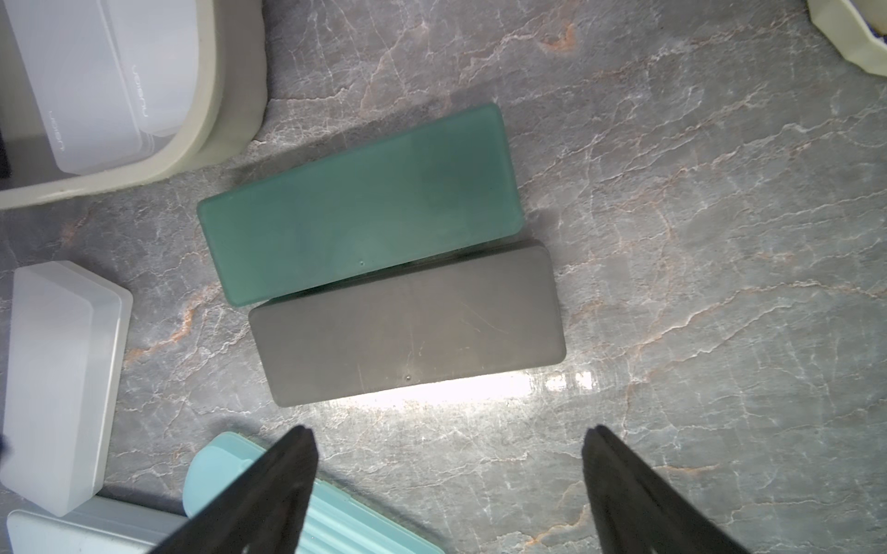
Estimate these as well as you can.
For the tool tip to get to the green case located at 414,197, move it 1.8 centimetres to the left, 4.5 centimetres up and 10.9 centimetres forward.
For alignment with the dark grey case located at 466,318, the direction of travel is right.
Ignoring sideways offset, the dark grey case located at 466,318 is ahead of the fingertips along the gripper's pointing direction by 8.8 centimetres.
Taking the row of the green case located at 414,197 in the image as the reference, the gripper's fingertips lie below it.
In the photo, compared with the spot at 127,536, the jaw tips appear higher.
